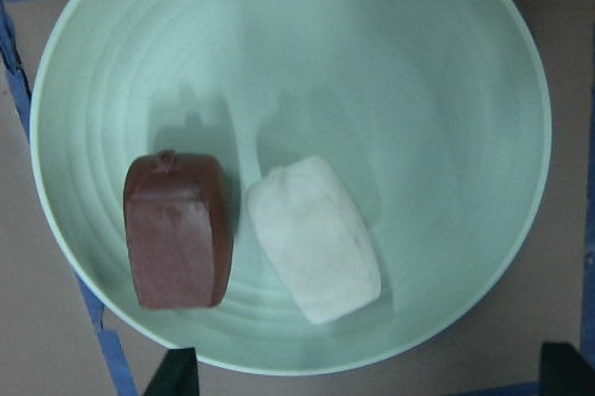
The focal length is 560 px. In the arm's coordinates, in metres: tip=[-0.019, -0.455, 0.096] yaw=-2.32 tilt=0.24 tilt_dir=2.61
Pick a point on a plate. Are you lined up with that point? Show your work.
Plate: at (273, 25)
Spot straight below the gripper: (345, 258)
Offset right in the image ≈ -0.024 m
Offset up in the image ≈ 0.084 m
Image right, in the arm's axes = (cos(yaw), sin(yaw)) = (cos(-2.32), sin(-2.32)) = (-0.681, -0.732)
Image up, in the arm's axes = (-sin(yaw), cos(yaw)) = (0.732, -0.681)
Move = offset right * image right + offset up * image up = -0.024 * (-0.681, -0.732) + 0.084 * (0.732, -0.681) = (0.078, -0.040) m
New position = tip + move = (-0.019, -0.455) + (0.078, -0.040) = (0.059, -0.495) m
Length of the move = sqrt(0.078^2 + (-0.040)^2) = 0.088 m
Lined up (within 0.02 m)? 0.088 >= 0.02, so no
